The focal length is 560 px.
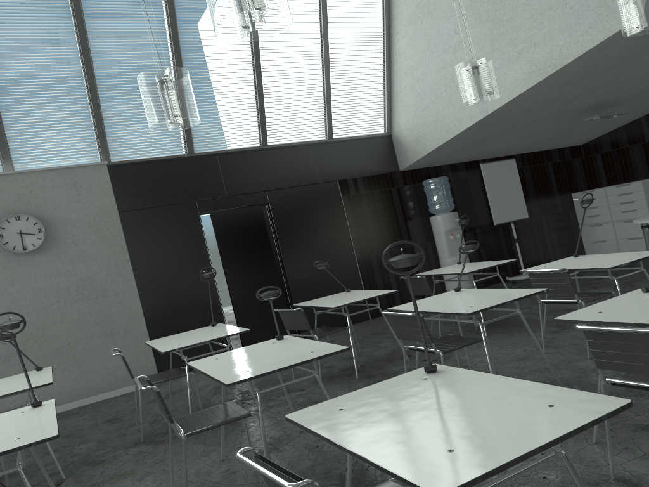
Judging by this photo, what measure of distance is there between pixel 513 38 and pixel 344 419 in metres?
5.40

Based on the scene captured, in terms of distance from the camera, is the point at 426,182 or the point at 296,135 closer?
the point at 296,135

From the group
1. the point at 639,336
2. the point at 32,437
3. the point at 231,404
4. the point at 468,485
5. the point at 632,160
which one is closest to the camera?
the point at 468,485

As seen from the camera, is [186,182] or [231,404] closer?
[231,404]

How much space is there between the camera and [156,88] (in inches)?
152

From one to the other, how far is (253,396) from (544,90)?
178 inches

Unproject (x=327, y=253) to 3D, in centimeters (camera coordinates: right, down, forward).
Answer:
(4, 14, 761)

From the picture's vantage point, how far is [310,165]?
762cm

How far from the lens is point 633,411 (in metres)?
3.09

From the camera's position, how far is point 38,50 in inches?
232

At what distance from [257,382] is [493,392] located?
12.8 feet

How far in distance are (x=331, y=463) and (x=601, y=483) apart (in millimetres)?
1413

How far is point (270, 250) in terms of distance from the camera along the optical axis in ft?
23.9

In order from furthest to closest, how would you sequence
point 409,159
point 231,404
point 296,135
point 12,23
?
point 409,159 → point 296,135 → point 12,23 → point 231,404

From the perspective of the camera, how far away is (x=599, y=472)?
252cm

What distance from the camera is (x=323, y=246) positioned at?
759cm

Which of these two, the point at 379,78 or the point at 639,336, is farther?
the point at 379,78

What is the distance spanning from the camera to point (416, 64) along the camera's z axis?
7.51 meters

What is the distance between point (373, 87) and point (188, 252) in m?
3.52

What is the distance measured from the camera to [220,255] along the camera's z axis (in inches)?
264

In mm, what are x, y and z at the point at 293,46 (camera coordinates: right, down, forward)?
(-396, -2533, 7235)

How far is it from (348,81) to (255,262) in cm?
285

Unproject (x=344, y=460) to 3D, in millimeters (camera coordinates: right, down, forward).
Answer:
(114, 1240, 3212)
